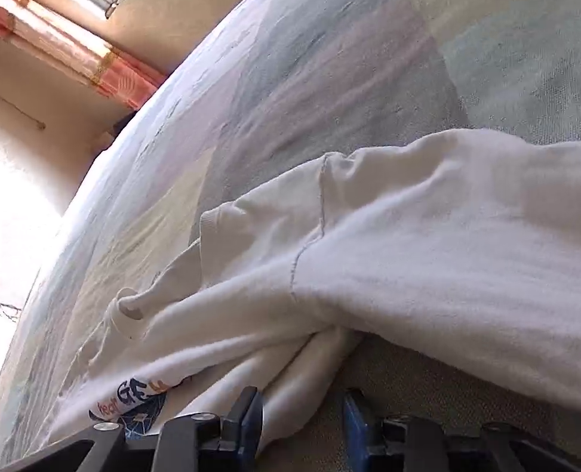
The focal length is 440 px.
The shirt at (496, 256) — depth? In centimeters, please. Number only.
11.6
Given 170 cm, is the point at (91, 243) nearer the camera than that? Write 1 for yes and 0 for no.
1
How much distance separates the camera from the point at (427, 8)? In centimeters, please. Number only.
28.8
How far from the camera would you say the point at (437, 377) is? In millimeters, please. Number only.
137
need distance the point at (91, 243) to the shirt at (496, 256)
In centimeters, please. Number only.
75.5
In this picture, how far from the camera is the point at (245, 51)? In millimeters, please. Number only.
644
